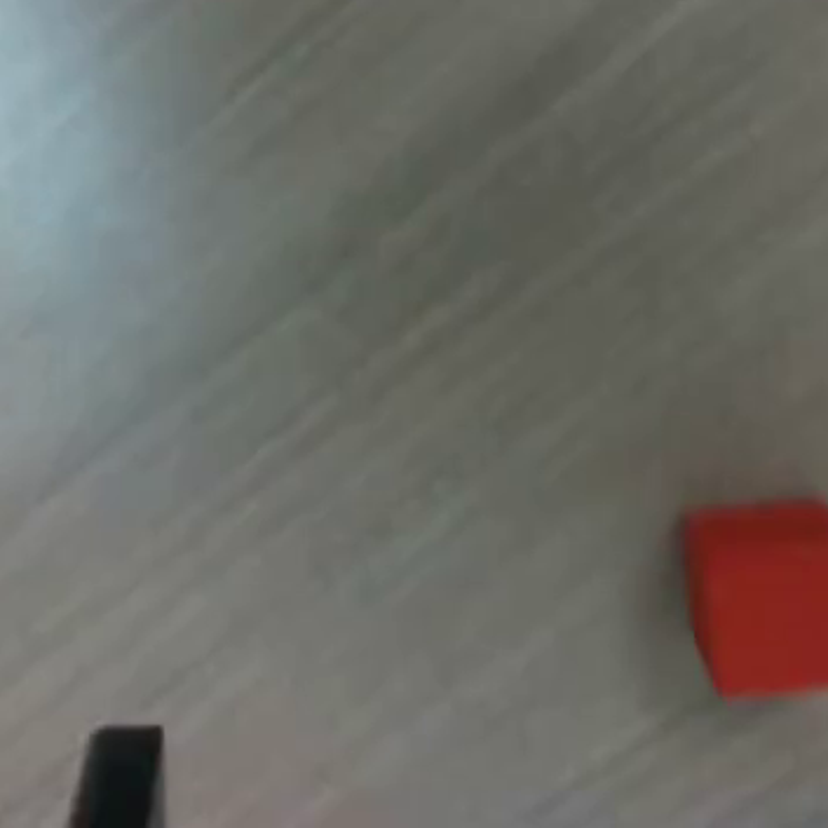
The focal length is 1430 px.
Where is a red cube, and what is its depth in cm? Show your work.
Pixel: (775, 568)
Endpoints: (767, 502), (788, 694)
Apparent size = sqrt((788 - 767)**2 + (694 - 502)**2) = 193 px
Real size ~ 3.4 cm
Depth = focal length * real size / apparent size = 1430 * 3.4 / 193 = 25.2 cm
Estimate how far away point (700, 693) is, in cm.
27.1
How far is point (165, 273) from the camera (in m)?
0.274
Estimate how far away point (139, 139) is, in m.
0.271
